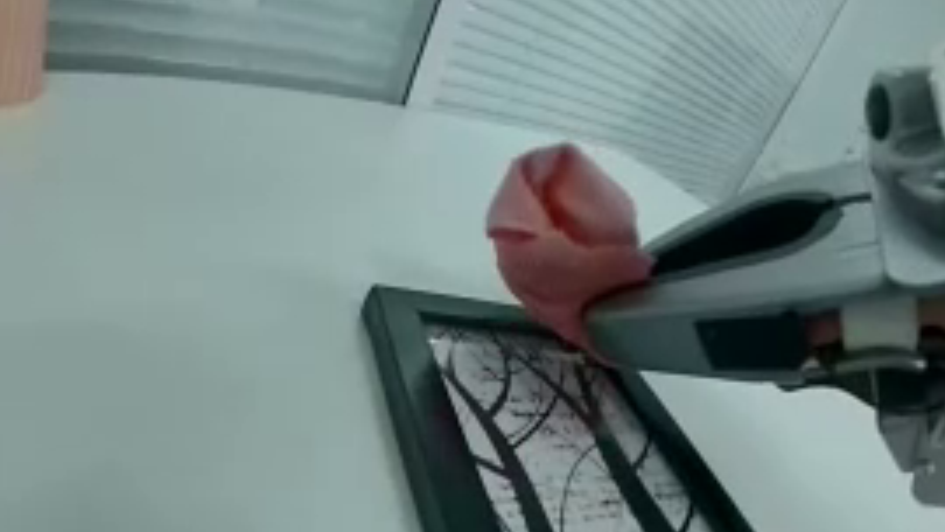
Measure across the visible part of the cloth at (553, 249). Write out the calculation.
True span ≈ 5.4 cm
Endpoints: (510, 293), (616, 186)
Span in the image = sqrt((616 - 510)^2 + (293 - 186)^2) = 151 px
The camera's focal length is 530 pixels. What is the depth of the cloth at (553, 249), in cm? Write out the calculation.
Depth = focal length * true span / span in the image = 530 * 5.4 / 151 = 19.0 cm
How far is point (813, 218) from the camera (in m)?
0.158
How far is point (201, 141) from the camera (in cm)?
26.4
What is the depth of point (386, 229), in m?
0.264
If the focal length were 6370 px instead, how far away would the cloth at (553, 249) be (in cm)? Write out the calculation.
Depth = focal length * true span / span in the image = 6370 * 5.4 / 151 = 227.8 cm
